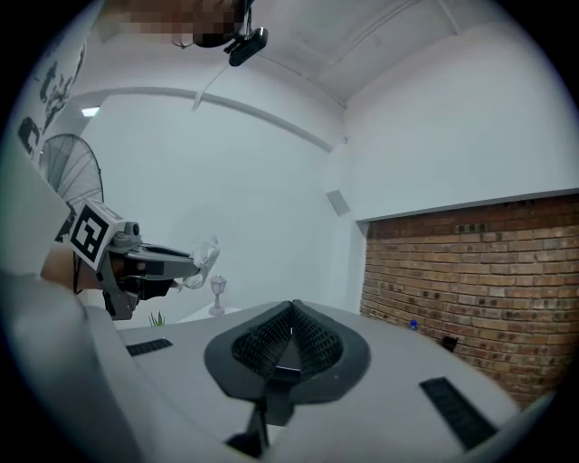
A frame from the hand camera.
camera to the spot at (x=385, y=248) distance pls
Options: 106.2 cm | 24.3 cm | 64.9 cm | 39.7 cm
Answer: 106.2 cm
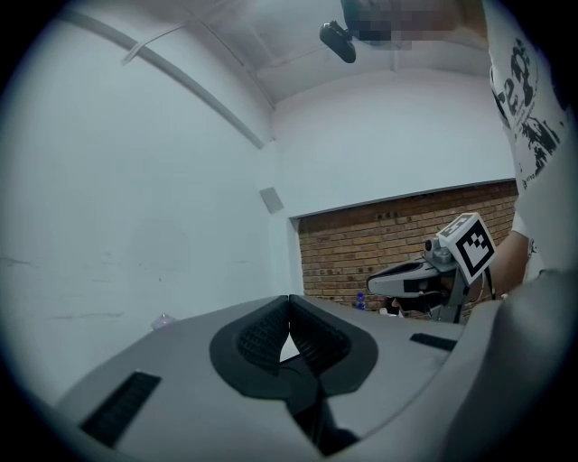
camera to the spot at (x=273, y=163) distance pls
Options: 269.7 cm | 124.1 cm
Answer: 124.1 cm
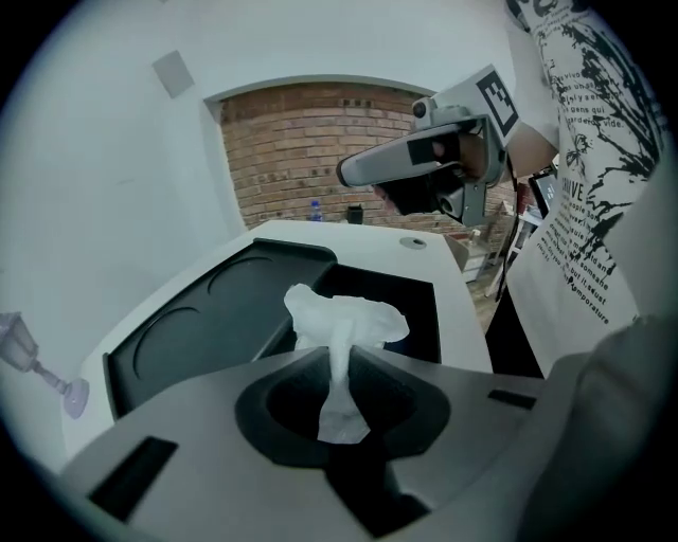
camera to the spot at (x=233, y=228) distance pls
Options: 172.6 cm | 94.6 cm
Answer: 94.6 cm
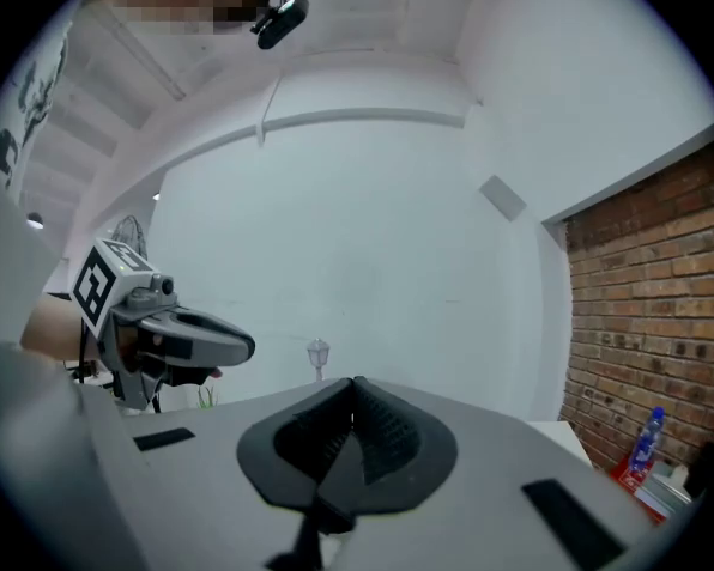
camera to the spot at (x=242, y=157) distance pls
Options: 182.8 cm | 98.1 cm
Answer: 98.1 cm
